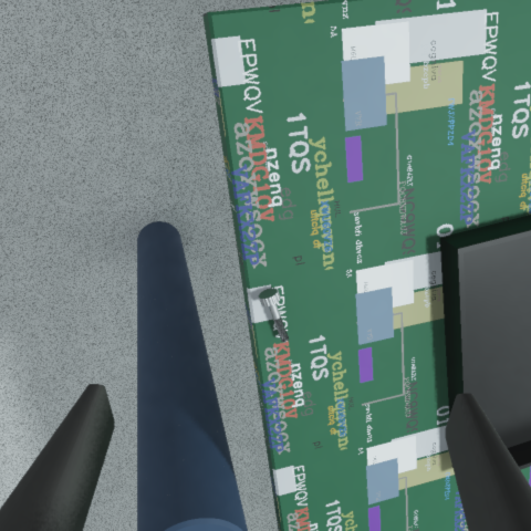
The sideways correction needed to align the end effector with the spot at column 471, row 330 is 14cm right.
Horizontally, the bolt is offset from the gripper to the left.
For the spot at column 507, row 245 versus the spot at column 291, row 164, the item nearer the tool tip is the spot at column 291, row 164.
Along the tool axis, the bolt sits beyond the tool tip by 22cm.
